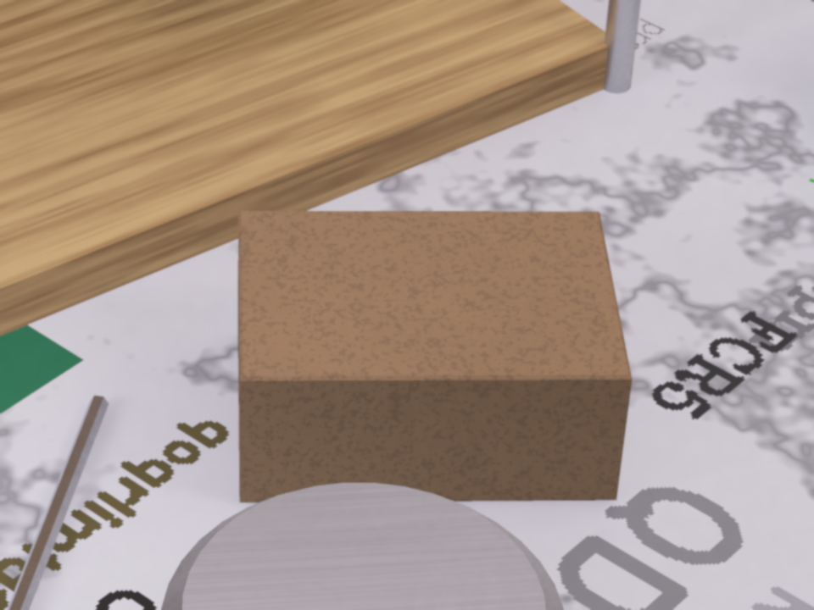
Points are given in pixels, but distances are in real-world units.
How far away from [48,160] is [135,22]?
0.252 feet

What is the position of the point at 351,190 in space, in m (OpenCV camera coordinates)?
(-0.016, -0.034, 0.750)

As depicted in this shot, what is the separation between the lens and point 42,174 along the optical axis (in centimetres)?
72.4

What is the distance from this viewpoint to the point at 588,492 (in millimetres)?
649

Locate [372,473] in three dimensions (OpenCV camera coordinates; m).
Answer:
(-0.009, 0.042, 0.640)

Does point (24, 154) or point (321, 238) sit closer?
point (321, 238)

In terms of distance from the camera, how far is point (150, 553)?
0.630m

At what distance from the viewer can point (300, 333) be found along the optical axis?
2.077ft

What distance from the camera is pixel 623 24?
2.566 feet

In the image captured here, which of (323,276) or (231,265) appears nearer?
(323,276)

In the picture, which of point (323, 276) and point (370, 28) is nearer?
point (323, 276)

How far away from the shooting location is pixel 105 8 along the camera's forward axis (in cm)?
79.4

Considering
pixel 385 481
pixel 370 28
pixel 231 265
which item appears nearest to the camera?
pixel 385 481

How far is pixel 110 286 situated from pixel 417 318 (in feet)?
0.359

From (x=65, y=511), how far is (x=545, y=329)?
0.127 meters

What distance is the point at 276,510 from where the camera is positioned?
483mm

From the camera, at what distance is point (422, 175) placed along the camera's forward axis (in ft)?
2.490

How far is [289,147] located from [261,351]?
126 mm

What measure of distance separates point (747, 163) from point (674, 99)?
38mm

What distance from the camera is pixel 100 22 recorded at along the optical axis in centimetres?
78.8

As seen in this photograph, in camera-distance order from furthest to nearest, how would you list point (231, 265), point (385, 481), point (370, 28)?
point (370, 28) > point (231, 265) > point (385, 481)

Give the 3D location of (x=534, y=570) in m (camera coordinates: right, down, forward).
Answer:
(0.024, 0.049, 0.474)

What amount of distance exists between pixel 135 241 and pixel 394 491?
234 millimetres
